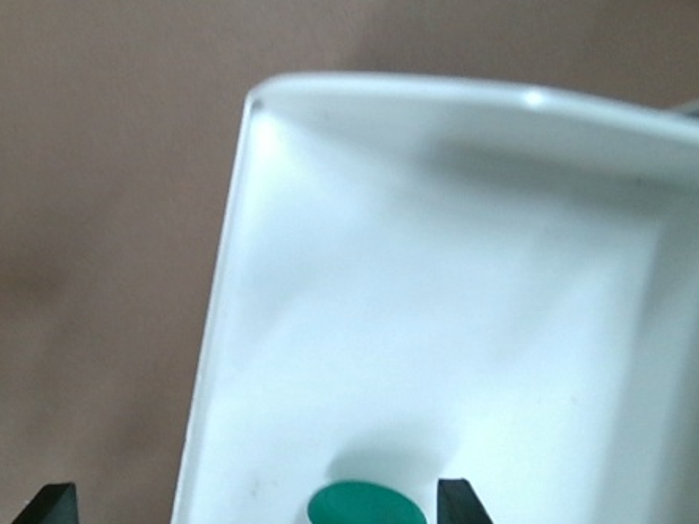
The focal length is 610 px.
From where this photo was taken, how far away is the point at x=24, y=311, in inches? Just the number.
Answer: 10.7
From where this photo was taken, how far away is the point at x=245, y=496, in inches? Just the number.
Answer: 8.1
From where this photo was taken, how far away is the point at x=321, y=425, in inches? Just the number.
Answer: 8.1
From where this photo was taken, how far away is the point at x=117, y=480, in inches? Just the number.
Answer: 11.2
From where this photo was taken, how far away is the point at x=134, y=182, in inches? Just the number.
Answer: 10.9
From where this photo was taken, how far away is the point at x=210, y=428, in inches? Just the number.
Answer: 7.9
